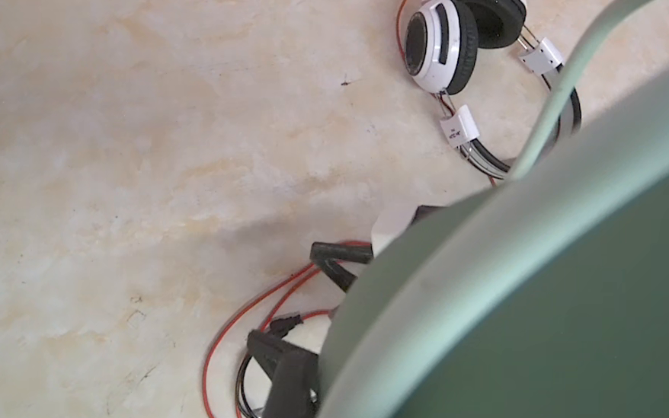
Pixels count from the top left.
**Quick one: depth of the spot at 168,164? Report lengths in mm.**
The spot at 168,164 sits about 512 mm away.

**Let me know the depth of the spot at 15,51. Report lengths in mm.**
The depth is 506 mm.

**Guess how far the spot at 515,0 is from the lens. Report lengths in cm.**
Around 53.4 cm.

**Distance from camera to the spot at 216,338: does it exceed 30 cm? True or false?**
True.

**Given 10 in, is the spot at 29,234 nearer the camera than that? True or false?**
False.

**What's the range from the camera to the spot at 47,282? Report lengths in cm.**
Its depth is about 46.7 cm.

